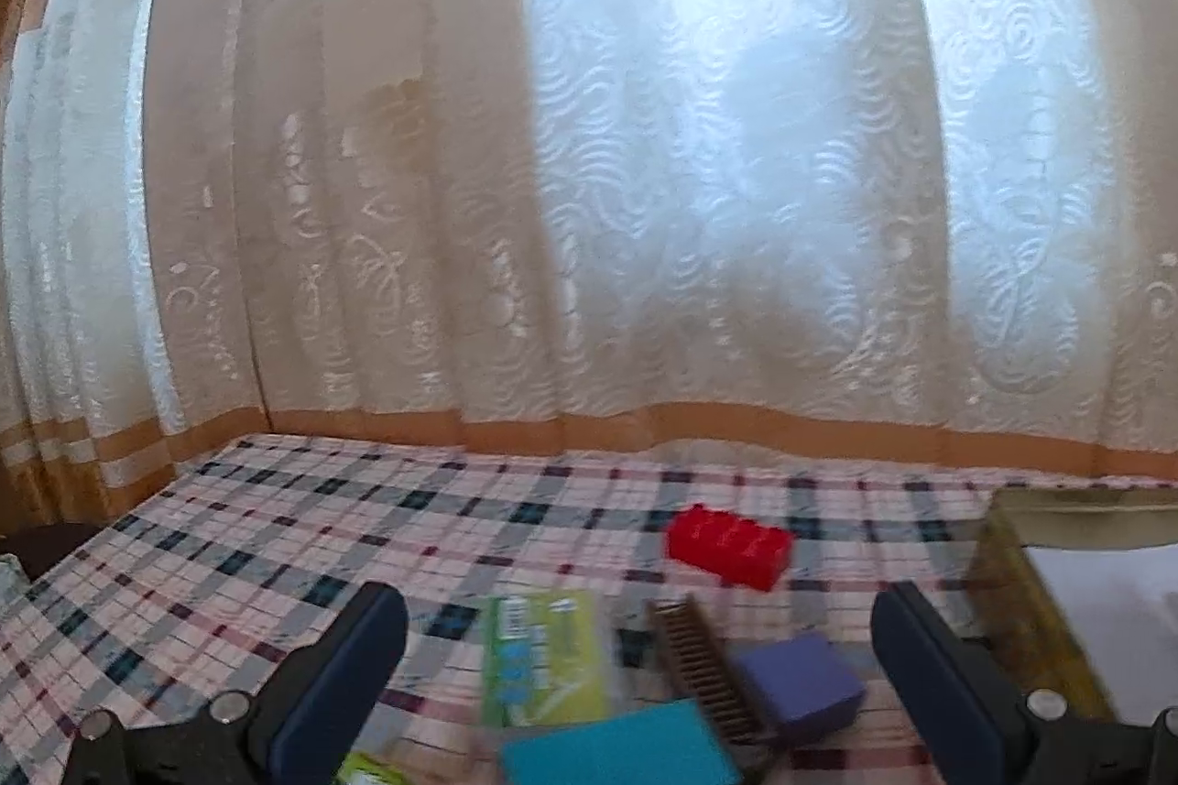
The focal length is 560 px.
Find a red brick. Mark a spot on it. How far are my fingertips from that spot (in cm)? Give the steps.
Where the fingertips would meet: at (636, 573), depth: about 13.1 cm
Red brick: at (729, 548), depth: about 27.7 cm
Forward = object depth - fingertip depth = 27.7 - 13.1 = 14.6 cm
Right of the fingertips: about 4.7 cm
Down from the fingertips: about 2.7 cm
Straight-line distance = sqrt(forward^2 + right^2 + down^2) = sqrt(14.6^2 + 4.7^2 + 2.7^2) = 15.6 cm
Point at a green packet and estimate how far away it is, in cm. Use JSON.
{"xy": [546, 658], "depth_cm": 19.2}
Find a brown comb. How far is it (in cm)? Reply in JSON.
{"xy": [706, 671], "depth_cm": 20.3}
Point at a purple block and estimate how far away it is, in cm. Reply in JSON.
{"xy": [801, 687], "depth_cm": 18.5}
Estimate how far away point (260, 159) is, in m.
0.355
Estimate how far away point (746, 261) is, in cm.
36.6
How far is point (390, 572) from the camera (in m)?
0.282
